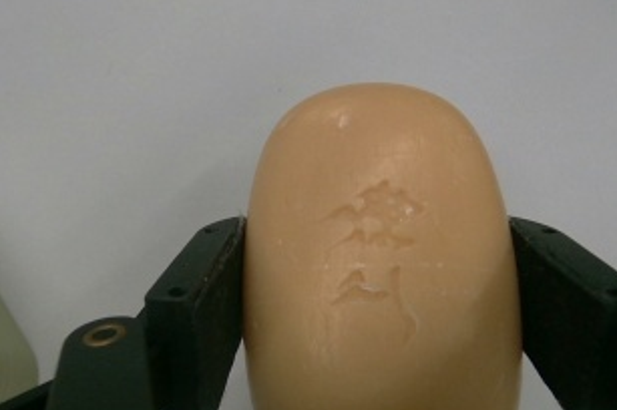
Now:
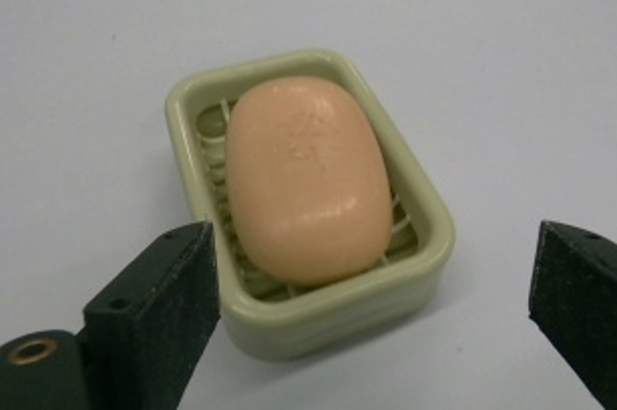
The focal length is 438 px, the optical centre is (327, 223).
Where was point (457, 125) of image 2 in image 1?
[70, 164]
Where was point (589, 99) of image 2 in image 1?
[232, 74]
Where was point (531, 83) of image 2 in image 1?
[164, 73]
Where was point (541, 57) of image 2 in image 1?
[179, 32]
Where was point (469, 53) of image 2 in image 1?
[90, 54]
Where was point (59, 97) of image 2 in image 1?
out of view
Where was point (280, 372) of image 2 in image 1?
out of view
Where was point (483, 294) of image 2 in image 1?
hidden
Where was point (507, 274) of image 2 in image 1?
hidden
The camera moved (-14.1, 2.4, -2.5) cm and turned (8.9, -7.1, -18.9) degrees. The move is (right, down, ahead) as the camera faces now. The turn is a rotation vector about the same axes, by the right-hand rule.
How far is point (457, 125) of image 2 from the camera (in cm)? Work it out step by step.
Same point in image 1: (70, 164)
Lens distortion: small
With the camera's turn undone = (70, 164) rotated by (-8.9, 7.1, 18.9) degrees = (161, 167)
Shift in x = 161 − 457 = -296 px
Pixels from centre = 161 − 327 = -166 px
Depth = (focal length × move right − pixels from centre × move ahead) / shift = (438 × (-14.1) − (-166) × (-2.5)) / (-296) = (-6175.8 − 415) / (-296) = -6590.8 / (-296) = 22.3 cm
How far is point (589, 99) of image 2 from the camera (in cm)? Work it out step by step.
Same point in image 1: (232, 74)
Lens distortion: small
With the camera's turn undone = (232, 74) rotated by (-8.9, 7.1, 18.9) degrees = (329, 134)
Shift in x = 329 − 589 = -260 px
Pixels from centre = 329 − 327 = 2 px
Depth = (focal length × move right − pixels from centre × move ahead) / shift = (438 × (-14.1) − 2 × (-2.5)) / (-260) = (-6175.8 − (-5)) / (-260) = -6170.8 / (-260) = 23.7 cm
